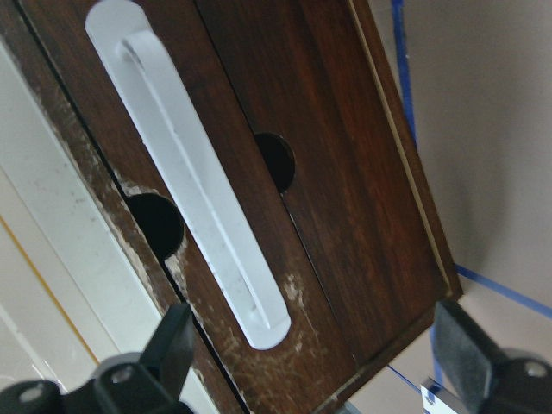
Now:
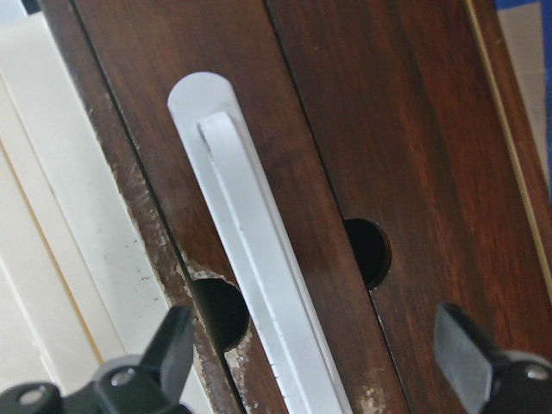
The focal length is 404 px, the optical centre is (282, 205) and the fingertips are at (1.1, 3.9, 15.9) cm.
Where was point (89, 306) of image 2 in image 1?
[25, 232]
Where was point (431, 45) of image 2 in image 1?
out of view
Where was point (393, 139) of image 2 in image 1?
[286, 64]
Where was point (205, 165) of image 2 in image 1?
[131, 83]
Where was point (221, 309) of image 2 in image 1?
[157, 220]
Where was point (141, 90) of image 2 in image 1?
[55, 13]
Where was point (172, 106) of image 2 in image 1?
[89, 29]
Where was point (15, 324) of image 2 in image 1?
out of view
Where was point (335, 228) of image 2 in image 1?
[248, 141]
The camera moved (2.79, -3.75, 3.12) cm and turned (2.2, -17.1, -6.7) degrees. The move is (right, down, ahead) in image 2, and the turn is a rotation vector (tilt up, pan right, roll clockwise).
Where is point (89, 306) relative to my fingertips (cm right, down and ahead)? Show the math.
Same point in image 1: (25, 232)
Lens distortion: small
With the camera's turn undone = (25, 232) rotated by (-2.2, 17.1, 6.7) degrees = (169, 223)
Shift in y = 223 - 306 = -83 px
Pixels from centre = 223 - 205 = 18 px
Depth = (focal length · move down - pixels from centre · move ahead) / shift = (404 · (-3.75) - 18 · 3.12) / (-83) = (-1515 - 56.16) / (-83) = -1571.16 / (-83) = 18.9 cm
Right of the camera = (x - centre x) · depth / focal length = (89 - 282) · 18.9 / 404 = -9.0 cm
Down from the camera = (y - centre y) · depth / focal length = (306 - 205) · 18.9 / 404 = 4.7 cm
From the fingertips = (right, down, depth) - fingertips = (-9.0, 4.7, 18.9) - (1.1, 3.9, 15.9) = (-10.1, 0.8, 3.0) cm
Would closing now pinch that exact spot? no
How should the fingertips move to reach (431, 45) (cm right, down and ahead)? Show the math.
Same point in image 1: out of view, so can't triangulate
Depth by eye ≈ 20.1 cm
Right of the camera = (x - centre x) · depth / focal length = (431 - 282) · 20.1 / 404 = 7.4 cm
Down from the camera = (y - centre y) · depth / focal length = (45 - 205) · 20.1 / 404 = -8.0 cm
From the fingertips = (right, down, depth) - fingertips = (7.4, -8.0, 20.1) - (1.1, 3.9, 15.9) = (6.3, -11.9, 4.2) cm
Would closing now pinch that exact spot? no
